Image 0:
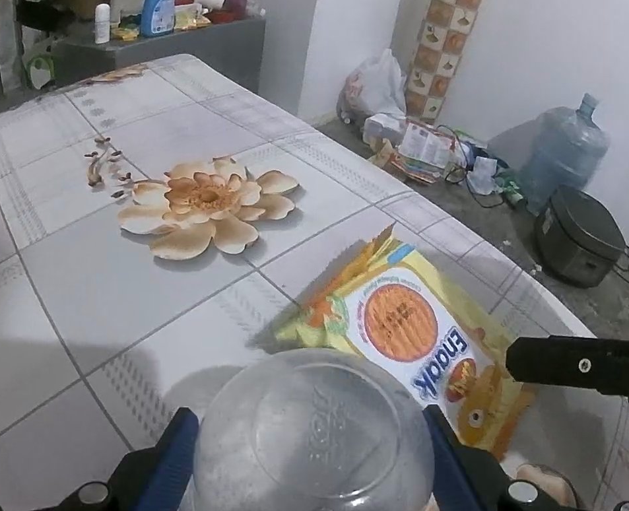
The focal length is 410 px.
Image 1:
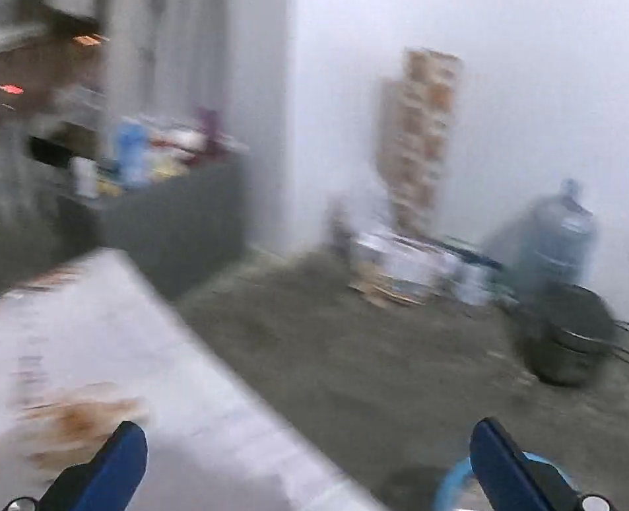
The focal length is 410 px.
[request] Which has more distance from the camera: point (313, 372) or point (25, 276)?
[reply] point (25, 276)
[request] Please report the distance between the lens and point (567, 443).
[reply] Roughly 767 millimetres.
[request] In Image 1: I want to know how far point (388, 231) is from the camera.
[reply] The depth is 1499 millimetres.
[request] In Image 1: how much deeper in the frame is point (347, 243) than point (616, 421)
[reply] That's about 715 millimetres.
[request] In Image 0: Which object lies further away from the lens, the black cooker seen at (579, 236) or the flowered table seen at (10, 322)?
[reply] It would be the black cooker.
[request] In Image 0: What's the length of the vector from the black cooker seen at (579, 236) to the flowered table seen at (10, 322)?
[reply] Roughly 1159 millimetres.
